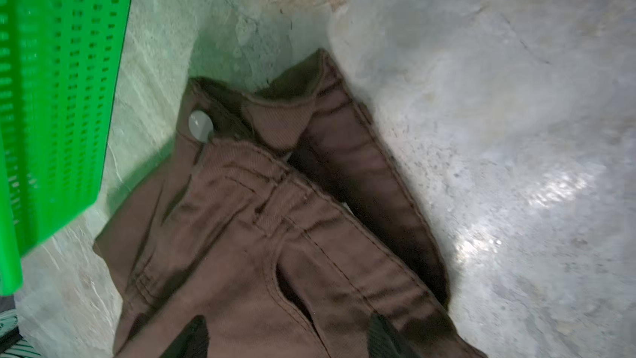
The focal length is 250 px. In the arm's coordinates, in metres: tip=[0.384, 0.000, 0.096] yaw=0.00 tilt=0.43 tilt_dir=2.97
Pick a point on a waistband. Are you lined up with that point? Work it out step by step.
Waistband: pixel (305, 196)
Spot straight below the gripper: (329, 233)
Gap right in the image ≈ -0.014 m
Gap up in the image ≈ 0.022 m
Image right, in the arm's axes = (cos(yaw), sin(yaw)) = (cos(0.00), sin(0.00)) = (1.000, 0.000)
Image up, in the arm's axes = (-sin(yaw), cos(yaw)) = (0.000, 1.000)
Move = gap right × image right + gap up × image up = -0.014 × (1.000, 0.000) + 0.022 × (0.000, 1.000) = (-0.014, 0.022) m
Goal = tip + move = (0.384, 0.000) + (-0.014, 0.022) = (0.370, 0.022) m
Length of the move = √((-0.014)² + 0.022²) = 0.026 m
Lined up (within 0.02 m)? 0.026 ≥ 0.02, so no
